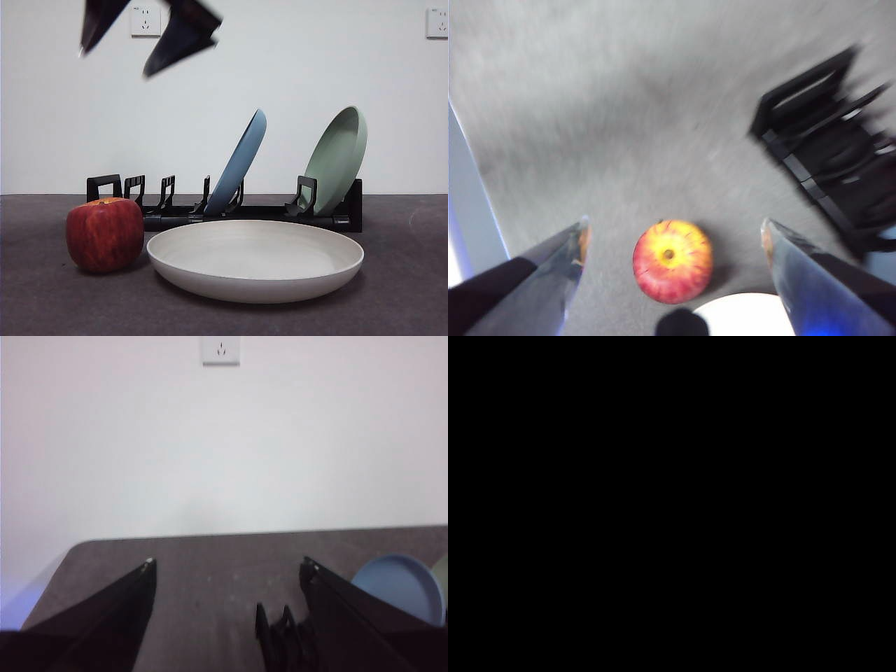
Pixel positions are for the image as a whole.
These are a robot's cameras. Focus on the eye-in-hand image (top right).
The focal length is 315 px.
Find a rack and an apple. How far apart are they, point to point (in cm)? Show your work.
Rack: pixel (826, 162), depth ~ 32.9 cm
Apple: pixel (672, 260), depth ~ 25.4 cm
Offset in the image plane ~ 17.8 cm
Depth offset = 32.9 - 25.4 = 7.5 cm
Total distance = sqrt(offset in the image plane**2 + depth offset**2) = sqrt(17.8**2 + 7.5**2) = 19.3 cm
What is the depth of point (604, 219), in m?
0.335
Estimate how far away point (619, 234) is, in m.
0.328
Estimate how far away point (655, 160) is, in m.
0.360
